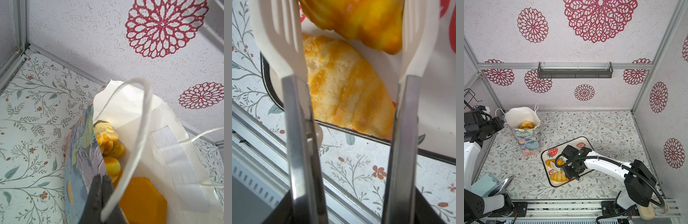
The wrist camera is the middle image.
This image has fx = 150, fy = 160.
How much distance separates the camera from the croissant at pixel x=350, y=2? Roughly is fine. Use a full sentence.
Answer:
Relative to the camera, the croissant at pixel x=350, y=2 sits at a depth of 0.10m.
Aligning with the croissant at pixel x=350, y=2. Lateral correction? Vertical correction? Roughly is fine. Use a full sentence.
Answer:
The gripper is lined up with the croissant at pixel x=350, y=2 once it moves 0.00m left and 0.09m up.
